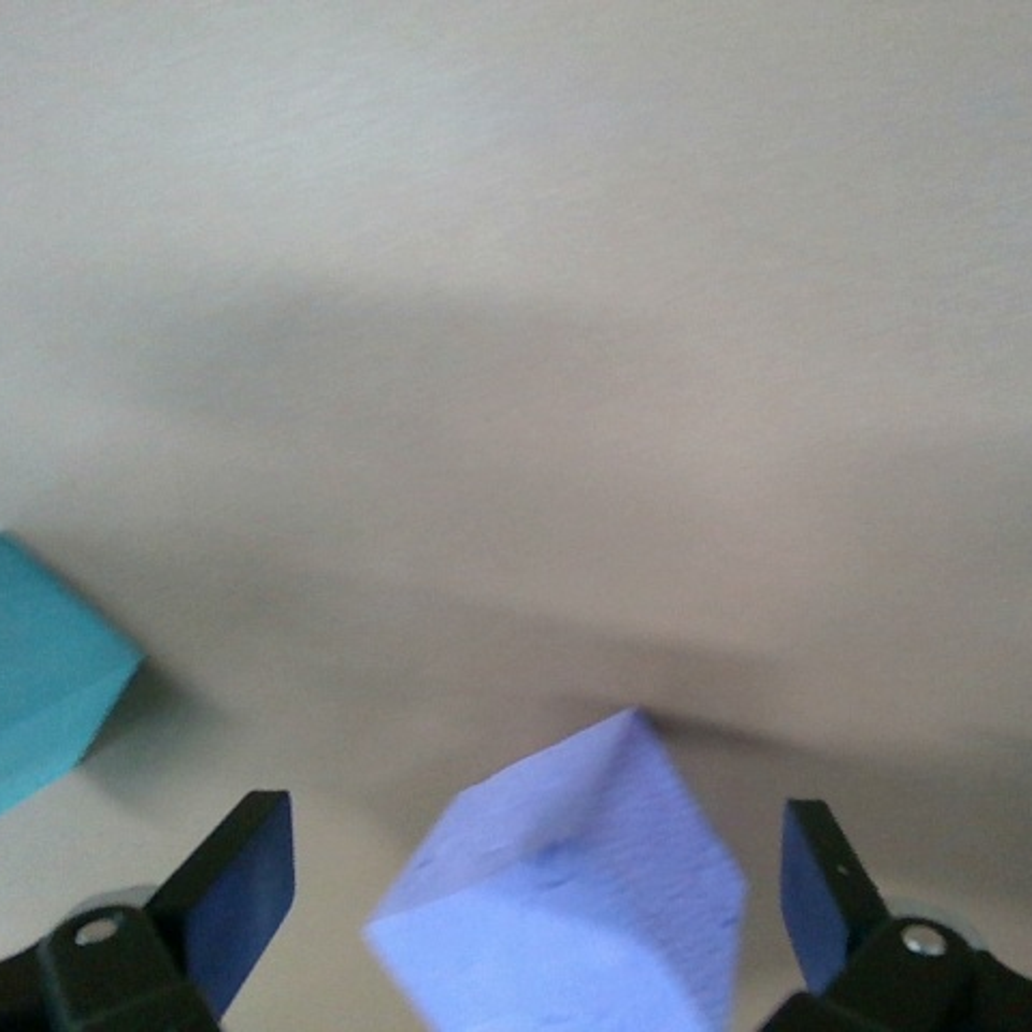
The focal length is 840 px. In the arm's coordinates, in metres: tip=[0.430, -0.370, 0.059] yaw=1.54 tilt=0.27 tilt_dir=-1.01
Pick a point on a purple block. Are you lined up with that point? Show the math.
Purple block: at (572, 893)
Going straight down, the gripper lands at: (607, 697)
Offset right in the picture: about 0.004 m
Offset up in the picture: about -0.018 m
Picture right, in the arm's axes = (cos(yaw), sin(yaw)) = (cos(1.54), sin(1.54)) = (0.031, 1.000)
Picture up, in the arm's axes = (-sin(yaw), cos(yaw)) = (-1.000, 0.031)
Move = offset right * picture right + offset up * picture up = 0.004 * (0.031, 1.000) + (-0.018) * (-1.000, 0.031) = (0.018, 0.003) m
Goal = tip + move = (0.430, -0.370) + (0.018, 0.003) = (0.448, -0.367) m
Length of the move = sqrt(0.018^2 + 0.003^2) = 0.018 m
Lined up (within 0.02 m)? 0.018 < 0.02, so yes
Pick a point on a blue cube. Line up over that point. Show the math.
Blue cube: at (13, 671)
Going straight down, the gripper lands at: (607, 697)
Offset right in the picture: about -0.163 m
Offset up in the picture: about 0.009 m
Picture right, in the arm's axes = (cos(yaw), sin(yaw)) = (cos(1.54), sin(1.54)) = (0.031, 1.000)
Picture up, in the arm's axes = (-sin(yaw), cos(yaw)) = (-1.000, 0.031)
Move = offset right * picture right + offset up * picture up = -0.163 * (0.031, 1.000) + 0.009 * (-1.000, 0.031) = (-0.014, -0.163) m
Goal = tip + move = (0.430, -0.370) + (-0.014, -0.163) = (0.416, -0.533) m
Length of the move = sqrt((-0.014)^2 + (-0.163)^2) = 0.164 m
Lined up already (within 0.02 m)? 0.164 >= 0.02, so no
